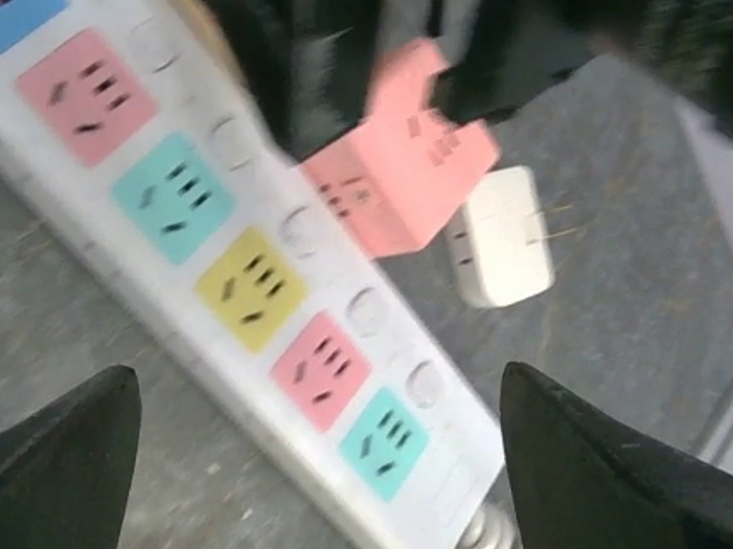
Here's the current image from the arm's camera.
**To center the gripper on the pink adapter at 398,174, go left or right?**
right

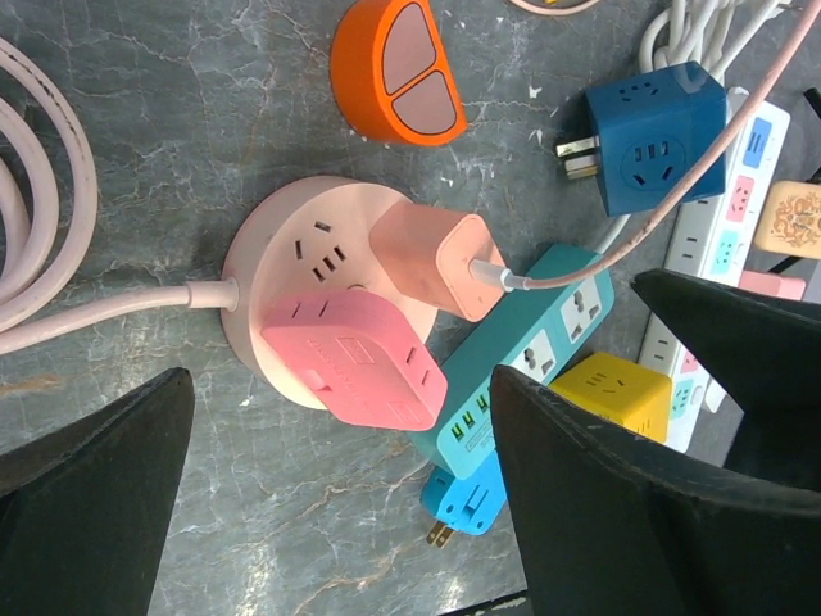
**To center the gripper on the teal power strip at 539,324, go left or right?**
right

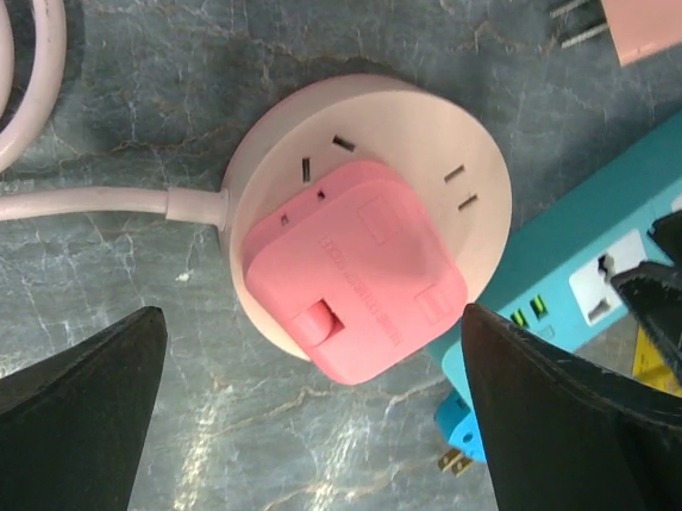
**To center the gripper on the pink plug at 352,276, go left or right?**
right

